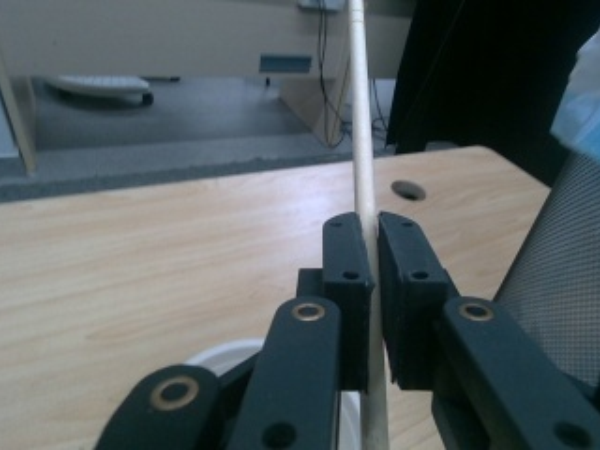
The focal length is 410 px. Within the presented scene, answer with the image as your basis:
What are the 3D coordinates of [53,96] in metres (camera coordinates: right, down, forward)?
(-1.061, -0.555, 1.820)

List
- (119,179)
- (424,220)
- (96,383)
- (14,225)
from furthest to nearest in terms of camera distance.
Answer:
(119,179) → (424,220) → (14,225) → (96,383)

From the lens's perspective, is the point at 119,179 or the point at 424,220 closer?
the point at 424,220

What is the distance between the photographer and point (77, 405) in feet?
0.881

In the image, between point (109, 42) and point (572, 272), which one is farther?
point (109, 42)

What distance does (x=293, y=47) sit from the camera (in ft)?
5.020

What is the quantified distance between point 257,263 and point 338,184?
0.184 metres

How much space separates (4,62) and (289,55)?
0.886 m

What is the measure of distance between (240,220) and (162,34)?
1139mm

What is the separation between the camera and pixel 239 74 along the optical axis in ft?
4.972

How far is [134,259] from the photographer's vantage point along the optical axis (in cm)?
37.3

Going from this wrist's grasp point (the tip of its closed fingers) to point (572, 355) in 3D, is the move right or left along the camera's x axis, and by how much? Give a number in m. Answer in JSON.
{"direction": "right", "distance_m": 0.150}

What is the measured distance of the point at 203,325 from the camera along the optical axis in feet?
1.080

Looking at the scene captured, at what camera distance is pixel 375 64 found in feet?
5.646

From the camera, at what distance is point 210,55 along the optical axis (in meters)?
1.432

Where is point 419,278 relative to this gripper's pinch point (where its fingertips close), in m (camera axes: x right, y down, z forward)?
(0.006, 0.003, -0.034)

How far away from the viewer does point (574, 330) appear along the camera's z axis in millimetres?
235

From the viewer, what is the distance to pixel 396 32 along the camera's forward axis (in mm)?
1653

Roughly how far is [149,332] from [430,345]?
0.929 feet

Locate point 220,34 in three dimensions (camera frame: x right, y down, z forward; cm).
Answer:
(-26.8, -64.6, 139.6)

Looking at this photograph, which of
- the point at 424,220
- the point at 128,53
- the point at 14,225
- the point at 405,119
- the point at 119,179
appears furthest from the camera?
the point at 405,119

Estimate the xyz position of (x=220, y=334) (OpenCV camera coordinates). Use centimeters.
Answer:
(-6.2, 8.6, 32.5)

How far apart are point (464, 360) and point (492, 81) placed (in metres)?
1.677

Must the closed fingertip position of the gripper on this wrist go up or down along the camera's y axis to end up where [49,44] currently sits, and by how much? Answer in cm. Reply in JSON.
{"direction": "up", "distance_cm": 53.6}

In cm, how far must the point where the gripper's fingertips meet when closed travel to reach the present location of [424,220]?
40.7

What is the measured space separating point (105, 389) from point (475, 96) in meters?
1.659

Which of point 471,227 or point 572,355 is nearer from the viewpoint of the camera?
point 572,355
